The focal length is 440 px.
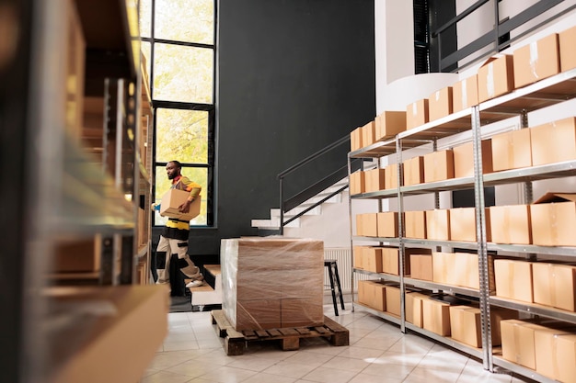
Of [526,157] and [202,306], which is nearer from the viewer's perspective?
[526,157]

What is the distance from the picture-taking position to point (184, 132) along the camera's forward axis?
8234mm

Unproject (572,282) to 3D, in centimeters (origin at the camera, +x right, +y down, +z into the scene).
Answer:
(196, 63, 300)

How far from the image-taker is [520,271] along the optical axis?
136 inches

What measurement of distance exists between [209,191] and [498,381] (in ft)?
20.0

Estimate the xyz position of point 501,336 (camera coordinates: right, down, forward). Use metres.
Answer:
(1.75, 1.19, 3.57)

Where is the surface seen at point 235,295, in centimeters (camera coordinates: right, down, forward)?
(-53, 104, 436)

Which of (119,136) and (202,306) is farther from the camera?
(202,306)

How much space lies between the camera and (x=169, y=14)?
8.27 m

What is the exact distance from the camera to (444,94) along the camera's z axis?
444 centimetres

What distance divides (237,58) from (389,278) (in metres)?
5.31

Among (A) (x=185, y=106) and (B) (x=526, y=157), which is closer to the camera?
(B) (x=526, y=157)

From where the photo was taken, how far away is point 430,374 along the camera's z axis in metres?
3.59

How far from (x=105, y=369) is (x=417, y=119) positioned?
4.85 meters

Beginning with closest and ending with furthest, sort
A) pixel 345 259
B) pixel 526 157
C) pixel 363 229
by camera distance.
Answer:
pixel 526 157, pixel 363 229, pixel 345 259

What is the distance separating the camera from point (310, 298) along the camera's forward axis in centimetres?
453

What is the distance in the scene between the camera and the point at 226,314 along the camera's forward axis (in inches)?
194

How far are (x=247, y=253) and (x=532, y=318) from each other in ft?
8.64

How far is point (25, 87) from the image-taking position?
31 cm

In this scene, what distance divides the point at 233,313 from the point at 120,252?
10.8 feet

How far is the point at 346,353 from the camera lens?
4238mm

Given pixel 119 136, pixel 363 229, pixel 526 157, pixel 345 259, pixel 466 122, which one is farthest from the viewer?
pixel 345 259

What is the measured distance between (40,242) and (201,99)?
8.39 metres
